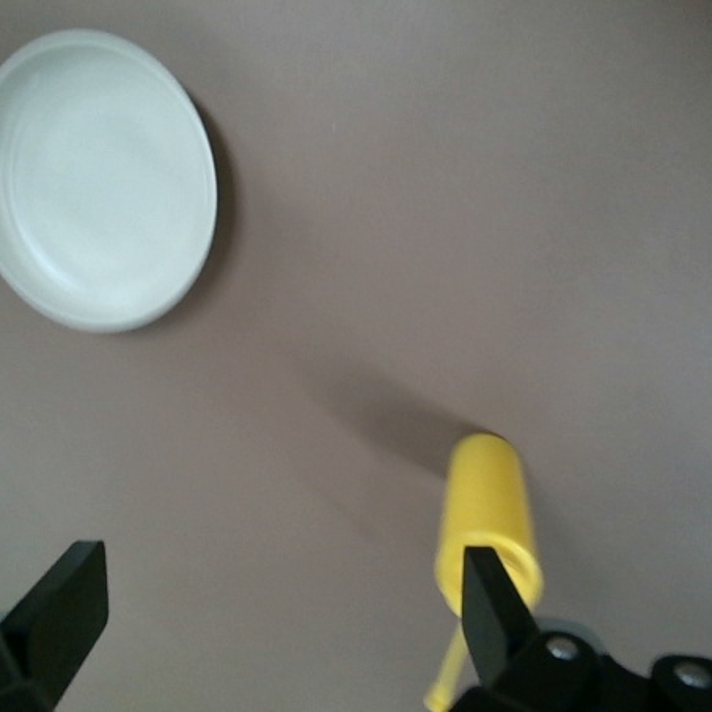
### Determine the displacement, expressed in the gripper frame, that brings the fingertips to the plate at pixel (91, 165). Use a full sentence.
The TCP reaches the plate at pixel (91, 165) after a tool-frame translation of 15.9 cm left, 15.1 cm up and 29.4 cm forward.

